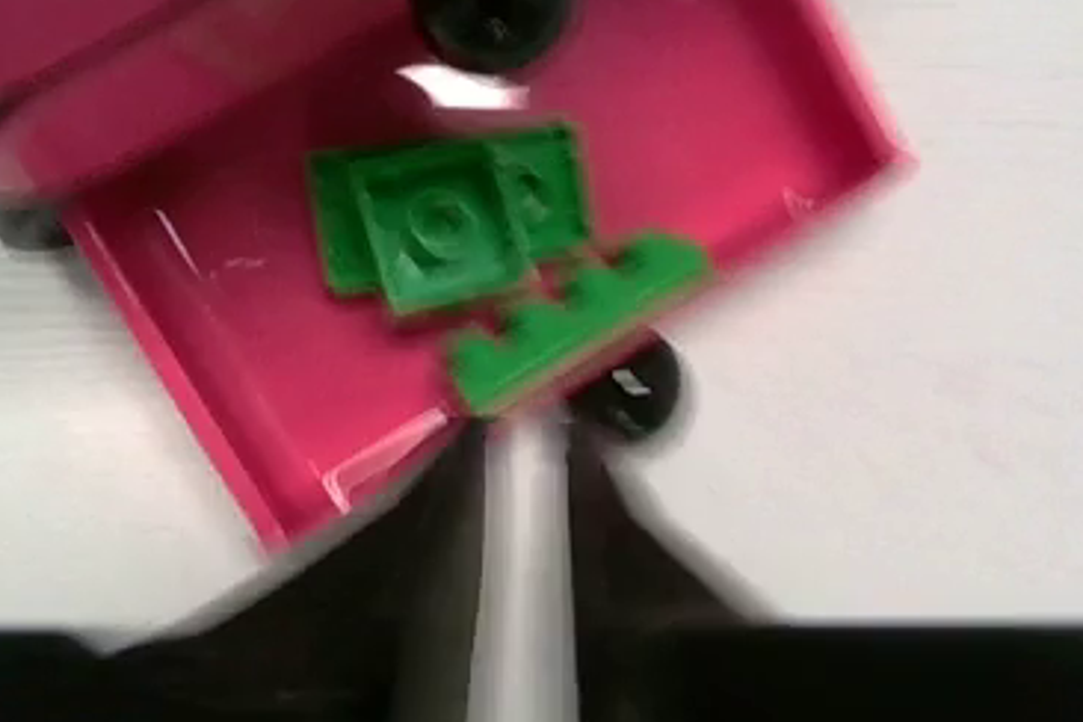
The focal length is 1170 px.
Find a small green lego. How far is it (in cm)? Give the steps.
Position in the image: (433, 202)
Edges: (419, 148), (464, 304)
Apparent span = sqrt((464 - 419)^2 + (304 - 148)^2) = 162 px
Actual span ≈ 3.6 cm
Distance = focal length * actual span / apparent span = 1170 * 3.6 / 162 = 26.0 cm
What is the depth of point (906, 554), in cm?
31.1
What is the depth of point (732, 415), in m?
0.305
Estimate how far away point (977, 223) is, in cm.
32.5
